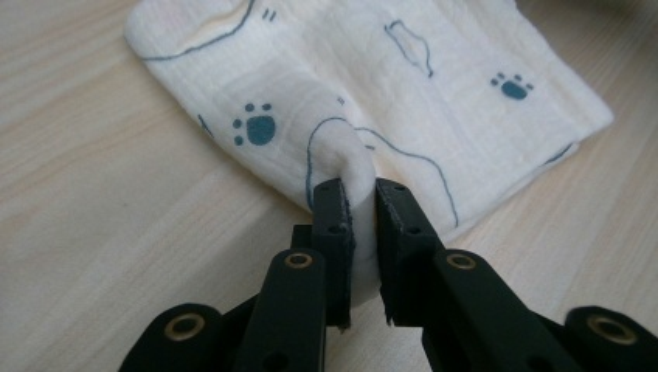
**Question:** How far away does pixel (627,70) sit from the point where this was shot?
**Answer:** 174 millimeters

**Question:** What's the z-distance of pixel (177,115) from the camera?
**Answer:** 130 millimeters

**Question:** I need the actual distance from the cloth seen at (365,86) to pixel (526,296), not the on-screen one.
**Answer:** 97 millimeters

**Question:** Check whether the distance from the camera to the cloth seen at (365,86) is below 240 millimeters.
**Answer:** yes

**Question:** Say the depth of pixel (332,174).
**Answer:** 98 millimeters

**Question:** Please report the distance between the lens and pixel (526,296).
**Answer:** 124 millimeters

